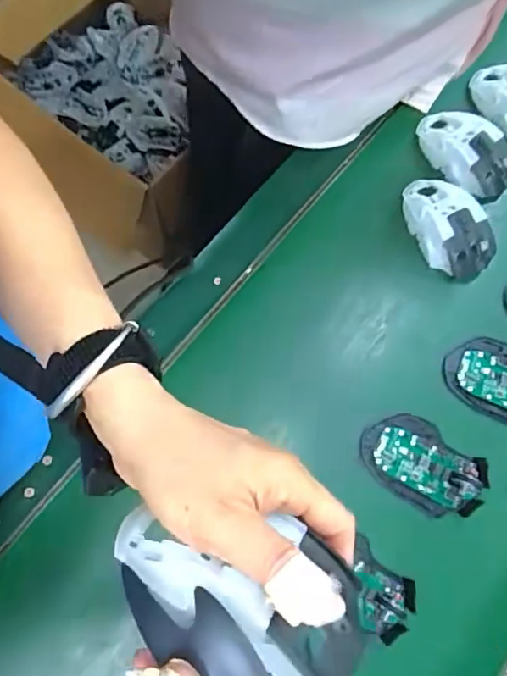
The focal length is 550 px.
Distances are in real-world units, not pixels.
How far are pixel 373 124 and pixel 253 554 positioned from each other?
51.6 centimetres

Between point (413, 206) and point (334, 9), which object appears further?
point (413, 206)

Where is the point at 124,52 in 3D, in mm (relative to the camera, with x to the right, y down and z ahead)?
(-274, -602, 1132)

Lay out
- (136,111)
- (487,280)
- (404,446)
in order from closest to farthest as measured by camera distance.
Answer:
1. (404,446)
2. (487,280)
3. (136,111)

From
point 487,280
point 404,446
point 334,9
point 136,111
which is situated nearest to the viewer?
point 334,9

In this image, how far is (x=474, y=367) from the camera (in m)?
0.553

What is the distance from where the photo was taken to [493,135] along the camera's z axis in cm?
58.9

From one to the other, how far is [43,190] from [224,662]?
24.4 centimetres

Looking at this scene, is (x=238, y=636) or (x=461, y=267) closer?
(x=238, y=636)

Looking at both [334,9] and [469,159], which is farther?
[469,159]

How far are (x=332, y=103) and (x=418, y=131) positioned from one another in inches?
5.23

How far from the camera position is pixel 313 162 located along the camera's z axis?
1.990 ft

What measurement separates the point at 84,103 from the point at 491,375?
101.0 centimetres

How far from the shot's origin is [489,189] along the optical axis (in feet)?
1.980

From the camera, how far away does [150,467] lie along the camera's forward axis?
22.8cm

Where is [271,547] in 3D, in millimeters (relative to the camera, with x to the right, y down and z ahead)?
(7, 85, 223)

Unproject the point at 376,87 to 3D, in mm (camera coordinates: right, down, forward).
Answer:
(118, -243, 534)

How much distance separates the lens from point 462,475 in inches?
20.17

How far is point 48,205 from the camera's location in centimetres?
28.6

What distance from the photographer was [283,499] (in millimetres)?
246

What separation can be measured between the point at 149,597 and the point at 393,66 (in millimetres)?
492

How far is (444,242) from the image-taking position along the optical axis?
0.572m

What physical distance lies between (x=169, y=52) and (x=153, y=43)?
3.6 centimetres
